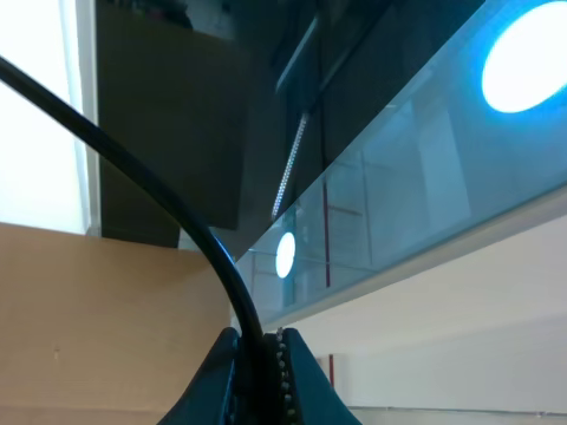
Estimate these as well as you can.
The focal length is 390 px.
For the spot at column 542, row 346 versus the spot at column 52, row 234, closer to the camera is the spot at column 52, row 234.
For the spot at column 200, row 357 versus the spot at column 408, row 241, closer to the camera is the spot at column 200, row 357.
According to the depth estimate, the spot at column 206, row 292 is 104.4 cm from the camera.
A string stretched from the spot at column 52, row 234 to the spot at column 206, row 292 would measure 42.8 cm.
